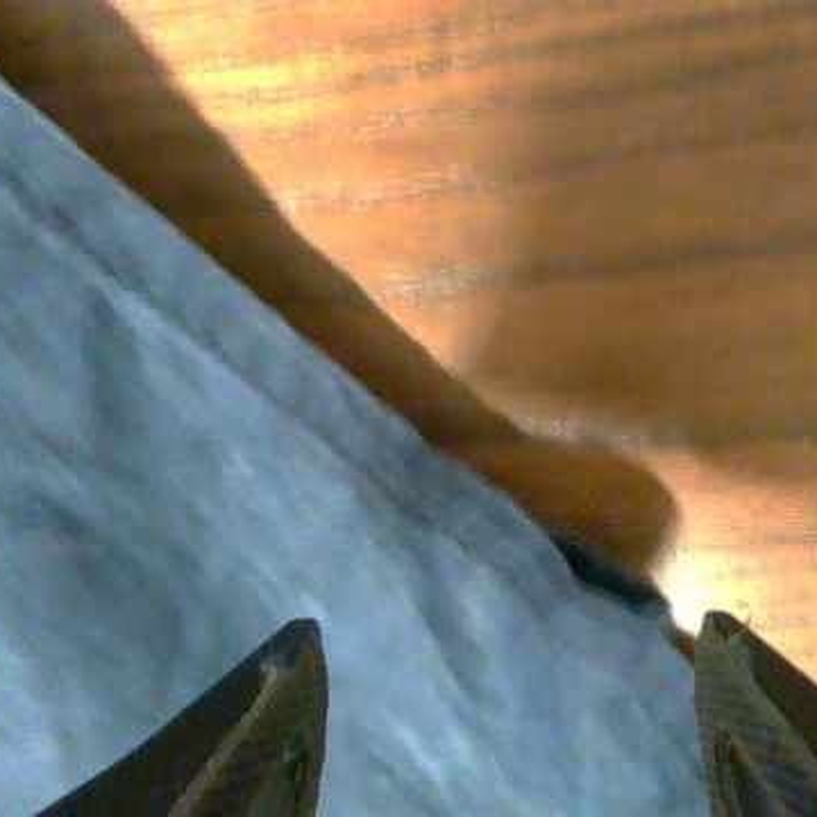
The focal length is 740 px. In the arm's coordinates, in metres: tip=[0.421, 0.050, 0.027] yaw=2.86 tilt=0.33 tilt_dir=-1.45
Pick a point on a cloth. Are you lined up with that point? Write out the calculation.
Cloth: at (107, 484)
Where the gripper would land: (533, 577)
Gap right in the picture ≈ -0.082 m
Gap up in the picture ≈ 0.014 m
Picture right, in the arm's axes = (cos(yaw), sin(yaw)) = (cos(2.86), sin(2.86)) = (-0.961, 0.278)
Picture up, in the arm's axes = (-sin(yaw), cos(yaw)) = (-0.278, -0.961)
Move = gap right · picture right + gap up · picture up = -0.082 · (-0.961, 0.278) + 0.014 · (-0.278, -0.961) = (0.075, -0.036) m
New position = tip + move = (0.421, 0.050) + (0.075, -0.036) = (0.496, 0.014) m
Length of the move = √(0.075² + (-0.036)²) = 0.083 m
Lined up (within 0.02 m)? 0.083 ≥ 0.02, so no
